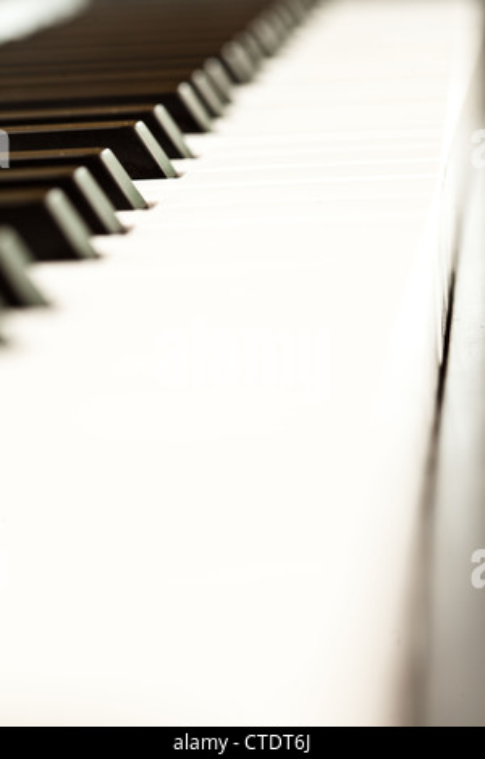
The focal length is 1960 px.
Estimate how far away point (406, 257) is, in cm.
31.5
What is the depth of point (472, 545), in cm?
36.9
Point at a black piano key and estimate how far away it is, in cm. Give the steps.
Position in the image: (101, 136)
Edges: (8, 128), (168, 159)
Apparent size = √((168 − 8)² + (159 − 128)²) = 163 px
True size ≈ 3.1 cm
Depth = focal length × true size ÷ apparent size = 1960 × 3.1 ÷ 163 = 37.3 cm
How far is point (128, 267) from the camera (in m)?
0.314
